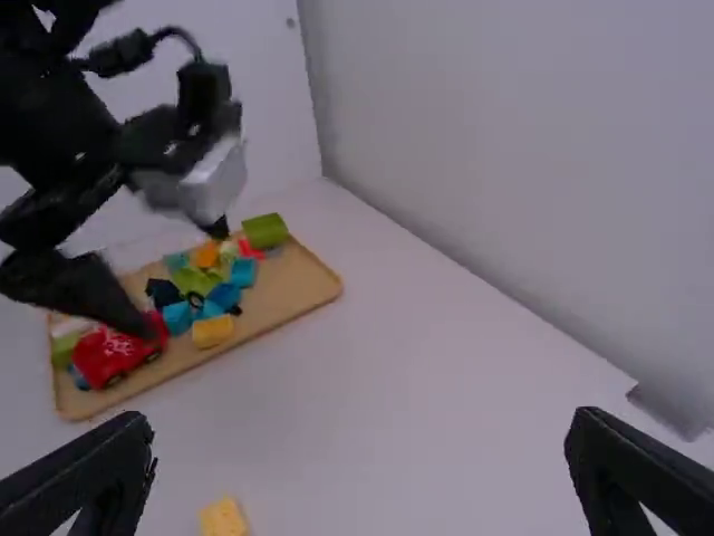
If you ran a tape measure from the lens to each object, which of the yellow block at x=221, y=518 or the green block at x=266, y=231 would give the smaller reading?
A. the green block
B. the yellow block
B
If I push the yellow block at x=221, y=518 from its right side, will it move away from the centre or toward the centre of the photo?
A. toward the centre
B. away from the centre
B
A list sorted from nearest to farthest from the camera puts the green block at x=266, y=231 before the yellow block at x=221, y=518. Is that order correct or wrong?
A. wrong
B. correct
A
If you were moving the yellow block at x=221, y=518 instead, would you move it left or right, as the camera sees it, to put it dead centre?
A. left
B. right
B
